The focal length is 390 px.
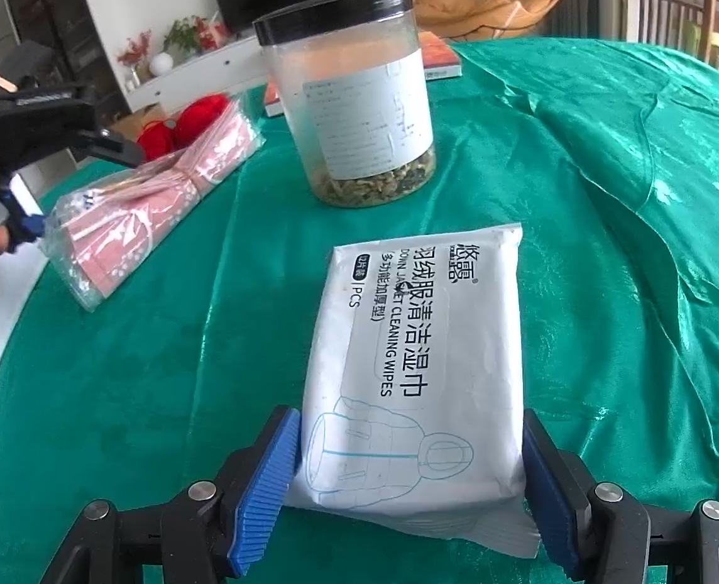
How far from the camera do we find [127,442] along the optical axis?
146 mm

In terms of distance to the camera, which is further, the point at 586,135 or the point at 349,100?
the point at 586,135

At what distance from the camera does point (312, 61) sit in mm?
157

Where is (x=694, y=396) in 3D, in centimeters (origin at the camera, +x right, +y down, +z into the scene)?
(11.7, 3.6, 9.6)

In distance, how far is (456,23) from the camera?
1418mm

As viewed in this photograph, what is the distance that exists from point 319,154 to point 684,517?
212 mm

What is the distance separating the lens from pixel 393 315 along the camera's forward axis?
4.58 inches

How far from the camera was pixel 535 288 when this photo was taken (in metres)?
0.149

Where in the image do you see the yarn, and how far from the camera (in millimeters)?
[188,127], 289 millimeters

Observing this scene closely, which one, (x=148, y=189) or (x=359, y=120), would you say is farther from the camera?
(x=148, y=189)

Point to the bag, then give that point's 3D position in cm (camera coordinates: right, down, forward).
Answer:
[154,204], at (-14.2, -6.1, 23.7)

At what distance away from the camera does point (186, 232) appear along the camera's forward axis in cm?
25.0

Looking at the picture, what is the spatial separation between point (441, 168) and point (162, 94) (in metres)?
3.011

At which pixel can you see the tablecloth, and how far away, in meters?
(689,211), 0.155 meters

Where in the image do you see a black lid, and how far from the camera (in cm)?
[336, 16], 14.0 cm

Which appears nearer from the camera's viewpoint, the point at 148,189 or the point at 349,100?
the point at 349,100

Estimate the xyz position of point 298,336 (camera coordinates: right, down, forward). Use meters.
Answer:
(-0.026, 0.018, 0.163)

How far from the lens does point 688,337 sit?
11.1 centimetres

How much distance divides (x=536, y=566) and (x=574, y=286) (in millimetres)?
110

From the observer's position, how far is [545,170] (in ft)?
0.663

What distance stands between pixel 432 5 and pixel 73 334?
210.4 cm
